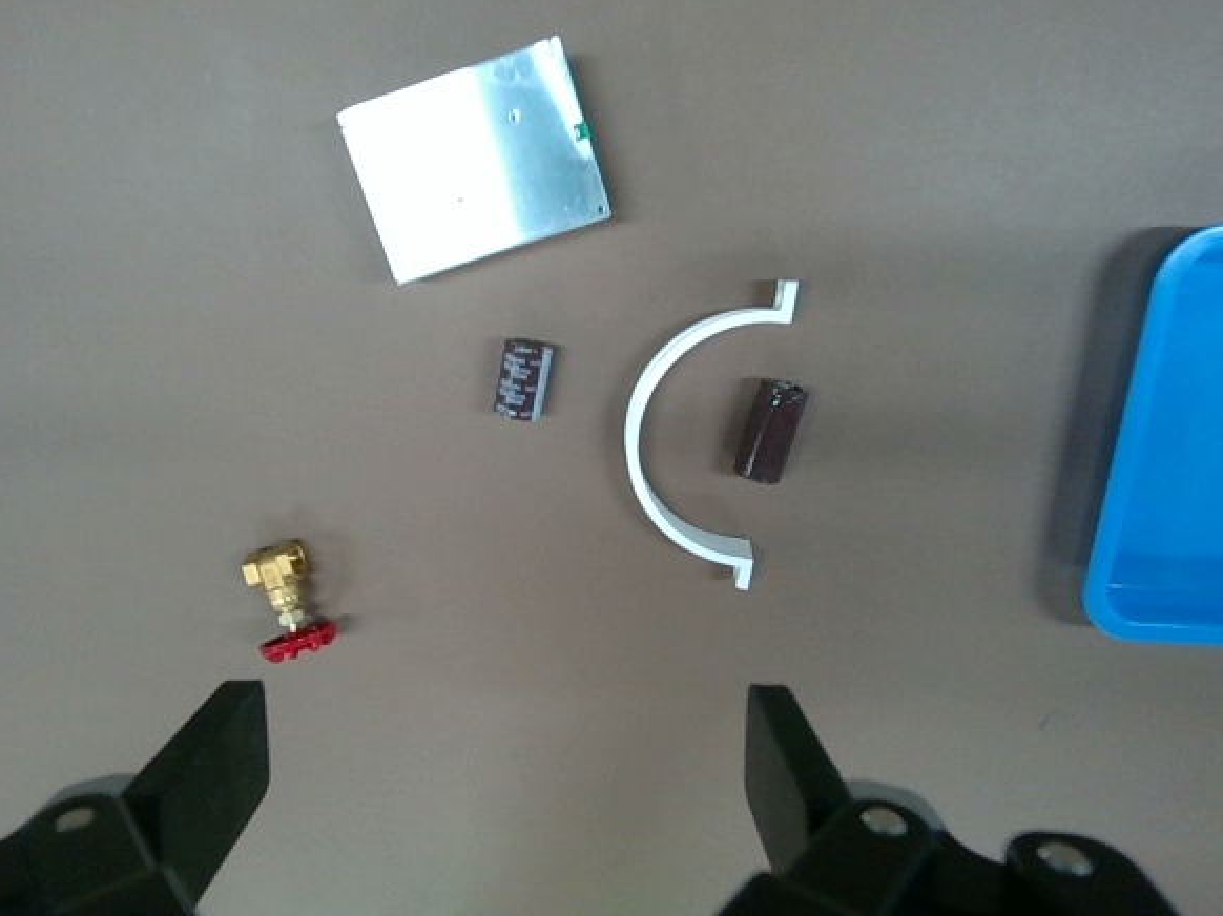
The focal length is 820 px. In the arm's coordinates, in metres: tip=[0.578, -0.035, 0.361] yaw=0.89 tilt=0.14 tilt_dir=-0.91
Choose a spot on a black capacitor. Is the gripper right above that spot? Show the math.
Black capacitor: at (524, 377)
Where the gripper would land: (559, 387)
Offset right in the picture ≈ -0.020 m
Offset up in the picture ≈ 0.012 m
Picture right, in the arm's axes = (cos(yaw), sin(yaw)) = (cos(0.89), sin(0.89)) = (0.629, 0.777)
Picture up, in the arm's axes = (-sin(yaw), cos(yaw)) = (-0.777, 0.629)
Move = offset right × picture right + offset up × picture up = -0.020 × (0.629, 0.777) + 0.012 × (-0.777, 0.629) = (-0.022, -0.008) m
Goal = tip + move = (0.578, -0.035) + (-0.022, -0.008) = (0.556, -0.043) m
Distance to move = √((-0.022)² + (-0.008)²) = 0.023 m
Lined up (within 0.02 m)? 0.023 ≥ 0.02, so no
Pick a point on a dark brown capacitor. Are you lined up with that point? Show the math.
Dark brown capacitor: at (768, 429)
Where the gripper would land: (559, 387)
Offset right in the picture ≈ 0.127 m
Offset up in the picture ≈ -0.022 m
Picture right, in the arm's axes = (cos(yaw), sin(yaw)) = (cos(0.89), sin(0.89)) = (0.629, 0.777)
Picture up, in the arm's axes = (-sin(yaw), cos(yaw)) = (-0.777, 0.629)
Move = offset right × picture right + offset up × picture up = 0.127 × (0.629, 0.777) + (-0.022) × (-0.777, 0.629) = (0.097, 0.085) m
Goal = tip + move = (0.578, -0.035) + (0.097, 0.085) = (0.675, 0.050) m
Distance to move = √(0.097² + 0.085²) = 0.129 m
Lined up (within 0.02 m)? 0.129 ≥ 0.02, so no
